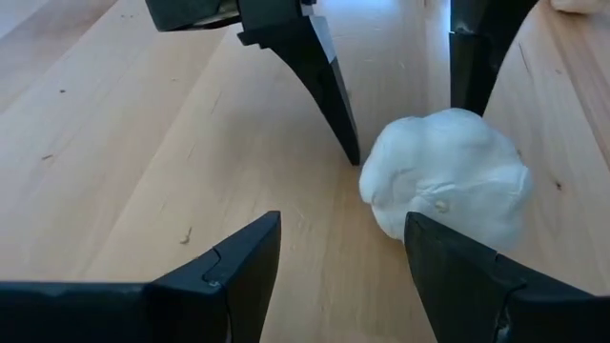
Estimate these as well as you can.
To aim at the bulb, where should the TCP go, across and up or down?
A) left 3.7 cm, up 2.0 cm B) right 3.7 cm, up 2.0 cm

B) right 3.7 cm, up 2.0 cm

